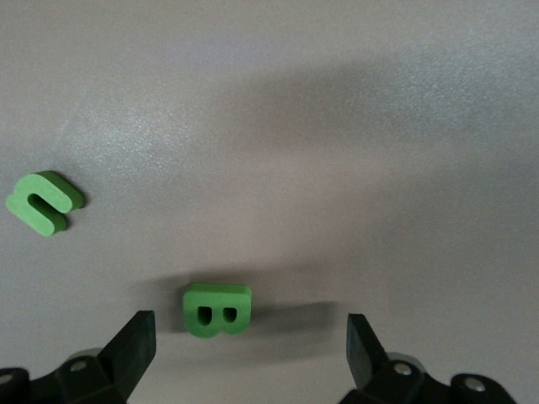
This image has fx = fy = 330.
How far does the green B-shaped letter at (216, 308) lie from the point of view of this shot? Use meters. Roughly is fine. about 0.15 meters
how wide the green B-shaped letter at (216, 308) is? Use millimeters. about 31 millimeters
